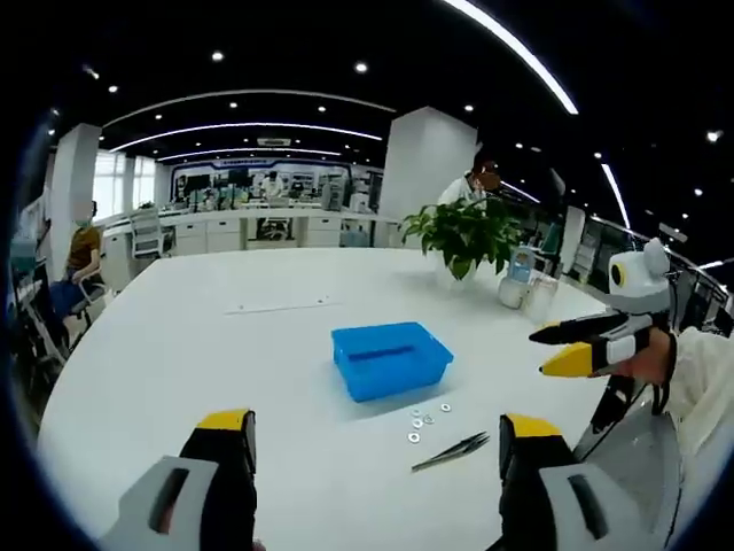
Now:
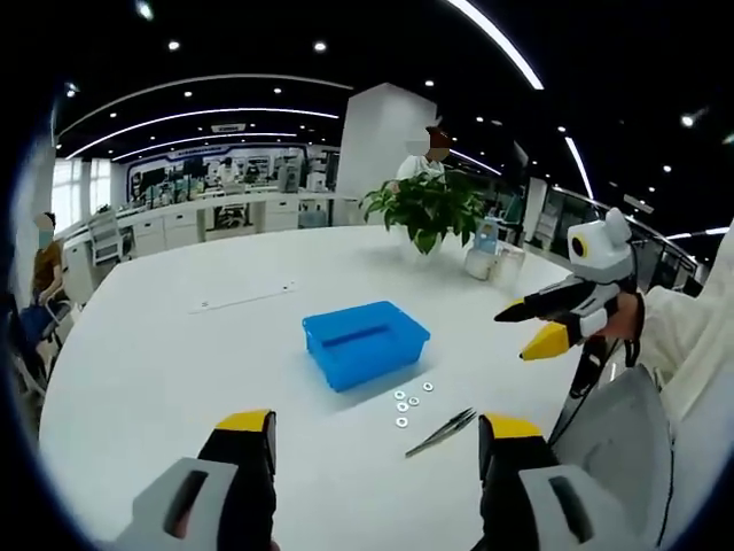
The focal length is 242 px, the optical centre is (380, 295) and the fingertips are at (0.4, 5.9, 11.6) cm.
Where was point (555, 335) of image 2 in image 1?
[579, 353]
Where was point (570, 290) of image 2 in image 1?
[604, 320]
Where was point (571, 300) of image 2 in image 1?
[603, 327]
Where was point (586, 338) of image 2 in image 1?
[612, 367]
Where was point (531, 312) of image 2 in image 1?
[564, 338]
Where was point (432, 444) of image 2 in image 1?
[440, 461]
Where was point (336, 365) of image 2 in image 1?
[359, 377]
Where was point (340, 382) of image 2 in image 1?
[360, 394]
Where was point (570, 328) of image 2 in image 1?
[595, 349]
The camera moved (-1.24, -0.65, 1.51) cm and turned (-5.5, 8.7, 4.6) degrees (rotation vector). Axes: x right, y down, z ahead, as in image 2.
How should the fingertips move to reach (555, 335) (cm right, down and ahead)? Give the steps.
In image 1: (579, 353)
Lens distortion: too large to triangulate
Depth ≈ 18.6 cm
Right of the camera ≈ 16.8 cm
Down from the camera ≈ 3.9 cm
From the fingertips = (right, down, depth) − fingertips = (16.8, 3.9, 18.6) − (0.4, 5.9, 11.6) = (16.4, -2.0, 7.0) cm
Between the fingers? no
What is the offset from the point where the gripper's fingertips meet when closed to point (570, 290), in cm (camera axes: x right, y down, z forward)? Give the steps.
In image 1: (604, 320)
Lens distortion: too large to triangulate
Depth ≈ 22.2 cm
Right of the camera ≈ 22.5 cm
Down from the camera ≈ -0.5 cm
From the fingertips = (right, down, depth) − fingertips = (22.5, -0.5, 22.2) − (0.4, 5.9, 11.6) = (22.1, -6.4, 10.6) cm
Between the fingers? no
